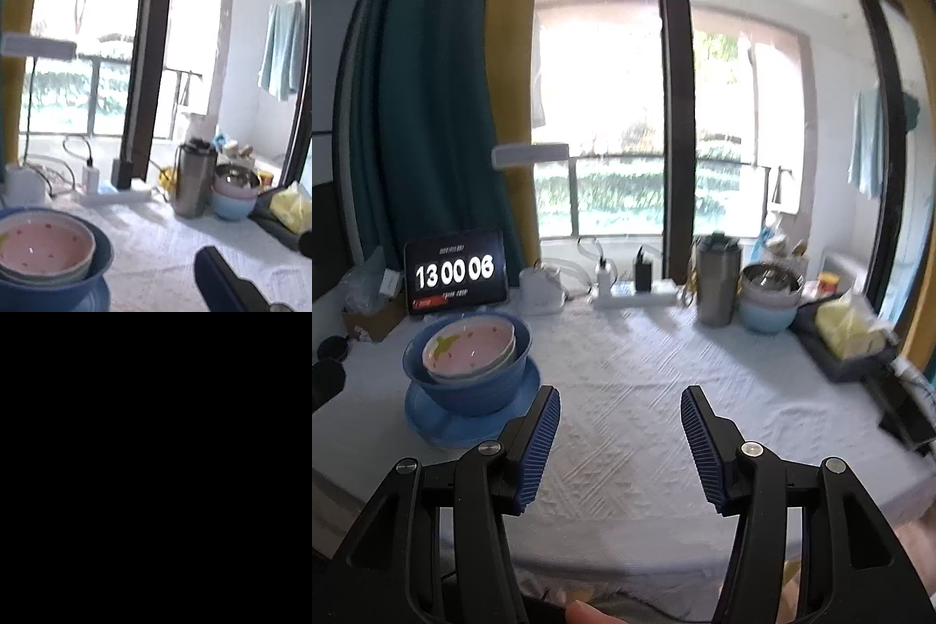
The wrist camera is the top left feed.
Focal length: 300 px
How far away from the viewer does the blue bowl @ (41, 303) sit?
0.241 m
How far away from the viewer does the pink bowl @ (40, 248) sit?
0.327 m
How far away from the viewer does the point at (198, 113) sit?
2.589 m
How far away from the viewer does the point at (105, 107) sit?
2.329 m
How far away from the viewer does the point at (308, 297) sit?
0.425 m
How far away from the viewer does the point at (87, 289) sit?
0.271 m
